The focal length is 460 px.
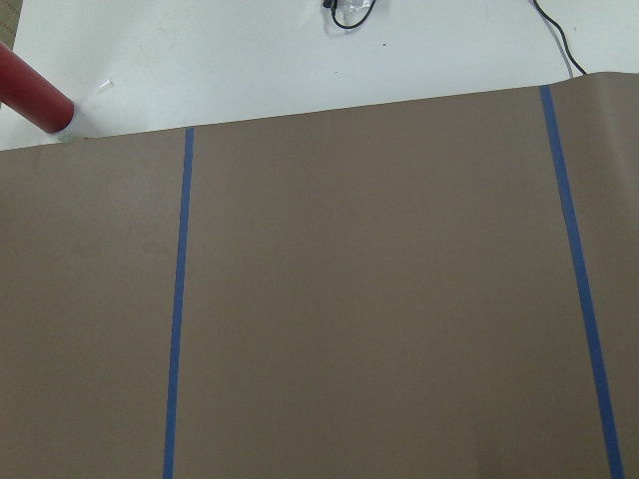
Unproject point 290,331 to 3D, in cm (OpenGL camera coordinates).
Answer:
(-3.0, -9.1, -46.9)

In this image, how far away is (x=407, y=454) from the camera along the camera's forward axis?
1.374 ft

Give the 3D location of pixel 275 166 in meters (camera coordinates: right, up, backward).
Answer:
(-0.051, 0.086, -0.525)

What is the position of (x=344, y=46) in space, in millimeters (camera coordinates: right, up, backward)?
(36, 286, -677)

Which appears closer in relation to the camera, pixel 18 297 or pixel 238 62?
pixel 18 297

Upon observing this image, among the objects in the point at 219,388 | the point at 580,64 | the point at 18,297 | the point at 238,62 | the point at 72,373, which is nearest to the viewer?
the point at 219,388

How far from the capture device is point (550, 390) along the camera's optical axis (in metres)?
0.413

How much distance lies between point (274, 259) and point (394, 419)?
19.8 cm

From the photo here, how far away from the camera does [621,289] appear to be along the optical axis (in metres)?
0.425

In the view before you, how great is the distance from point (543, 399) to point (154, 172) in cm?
47.5

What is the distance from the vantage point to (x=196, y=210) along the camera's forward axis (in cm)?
52.7

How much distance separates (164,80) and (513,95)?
0.509m

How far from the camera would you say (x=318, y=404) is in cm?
44.5

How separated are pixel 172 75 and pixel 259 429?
0.544 meters

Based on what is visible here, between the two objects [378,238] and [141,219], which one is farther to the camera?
[141,219]

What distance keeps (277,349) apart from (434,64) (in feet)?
1.459

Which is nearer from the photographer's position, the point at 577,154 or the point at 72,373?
the point at 577,154

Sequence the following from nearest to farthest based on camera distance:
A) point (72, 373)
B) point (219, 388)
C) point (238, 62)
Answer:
point (219, 388) < point (72, 373) < point (238, 62)

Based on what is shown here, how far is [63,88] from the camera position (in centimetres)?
75.1

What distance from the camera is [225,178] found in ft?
1.745

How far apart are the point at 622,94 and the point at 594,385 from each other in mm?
296

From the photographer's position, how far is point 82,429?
18.84 inches

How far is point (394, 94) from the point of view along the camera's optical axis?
2.102 feet
